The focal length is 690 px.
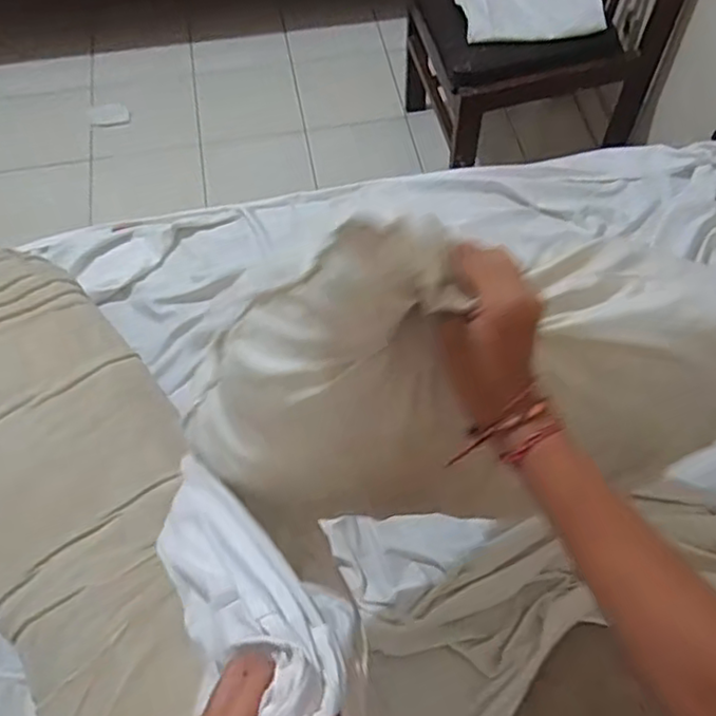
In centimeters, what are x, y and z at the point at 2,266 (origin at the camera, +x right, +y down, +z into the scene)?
(-48.0, -12.5, 98.2)

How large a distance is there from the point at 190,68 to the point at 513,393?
2.118 metres

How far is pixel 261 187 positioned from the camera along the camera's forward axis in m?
1.966

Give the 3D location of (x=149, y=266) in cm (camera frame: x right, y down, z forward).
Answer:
(-32.8, -14.6, 112.6)

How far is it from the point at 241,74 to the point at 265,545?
6.543 feet

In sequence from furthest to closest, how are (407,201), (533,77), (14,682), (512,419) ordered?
(533,77) > (407,201) > (14,682) > (512,419)

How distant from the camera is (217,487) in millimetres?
568

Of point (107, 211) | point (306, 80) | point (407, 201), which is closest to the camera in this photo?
point (407, 201)

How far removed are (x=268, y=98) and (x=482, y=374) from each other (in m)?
1.931

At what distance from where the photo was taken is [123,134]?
2062mm

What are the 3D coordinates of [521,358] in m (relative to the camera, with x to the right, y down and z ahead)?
(0.099, 0.000, 0.410)

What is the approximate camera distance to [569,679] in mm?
818

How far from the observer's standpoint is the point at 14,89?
214.3 cm

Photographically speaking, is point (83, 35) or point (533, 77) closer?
point (533, 77)

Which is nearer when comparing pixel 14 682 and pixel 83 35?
pixel 14 682

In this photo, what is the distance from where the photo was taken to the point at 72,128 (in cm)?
206.6

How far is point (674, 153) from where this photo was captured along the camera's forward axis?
1.175 m

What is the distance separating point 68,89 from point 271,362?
6.686 ft

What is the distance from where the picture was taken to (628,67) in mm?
1644

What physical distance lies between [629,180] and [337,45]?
53.25 inches

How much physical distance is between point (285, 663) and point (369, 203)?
0.903 meters

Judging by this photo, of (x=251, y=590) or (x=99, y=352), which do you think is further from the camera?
(x=99, y=352)

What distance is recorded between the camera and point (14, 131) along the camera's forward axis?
81.06 inches
